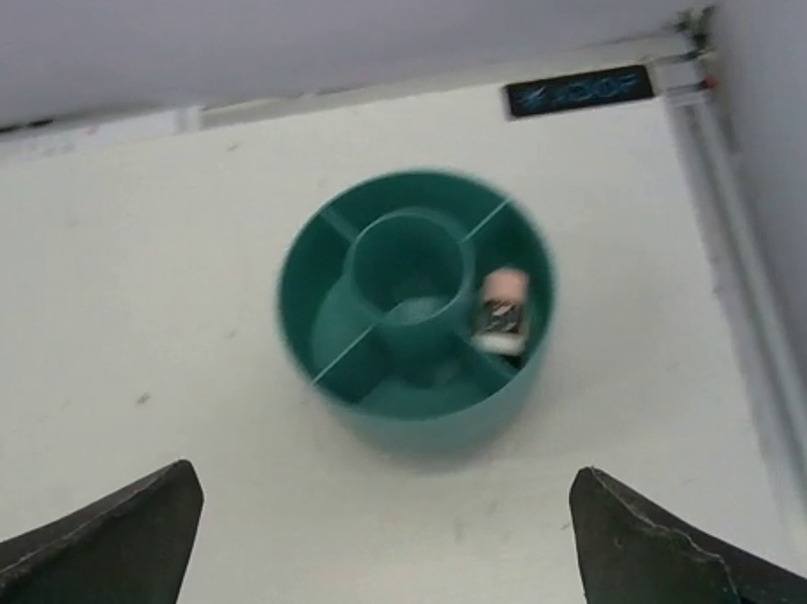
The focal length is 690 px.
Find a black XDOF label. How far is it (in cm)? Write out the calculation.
Location: (614, 87)
Edges: (508, 102), (649, 81)
Span in the image = sqrt((649 - 508)^2 + (102 - 81)^2) = 143 px
Physical span: about 10.5 cm
Distance from the camera = focal length * physical span / span in the image = 690 * 10.5 / 143 = 50.7 cm
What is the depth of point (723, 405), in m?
0.425
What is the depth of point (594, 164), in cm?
48.9
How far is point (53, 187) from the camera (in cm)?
53.2
